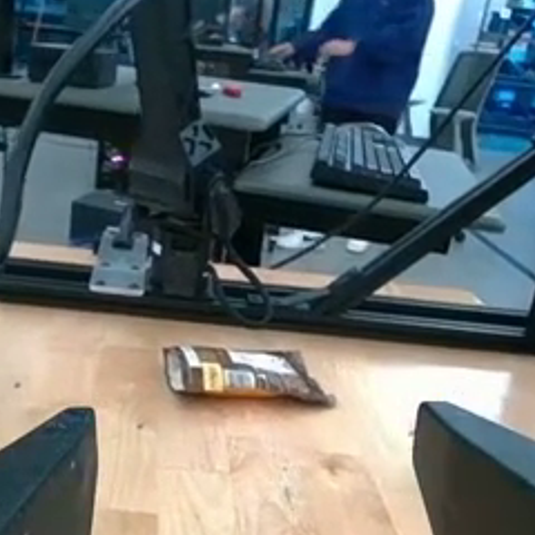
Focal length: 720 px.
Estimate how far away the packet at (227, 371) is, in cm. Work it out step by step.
Real size ≈ 11.5 cm
Endpoints: (167, 366), (311, 378)
Size in the image = sqrt((311 - 167)^2 + (378 - 366)^2) = 144 px
Depth = focal length * real size / size in the image = 720 * 11.5 / 144 = 57.5 cm
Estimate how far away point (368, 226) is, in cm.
92.5
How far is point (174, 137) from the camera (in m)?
0.603
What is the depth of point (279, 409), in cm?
53.1
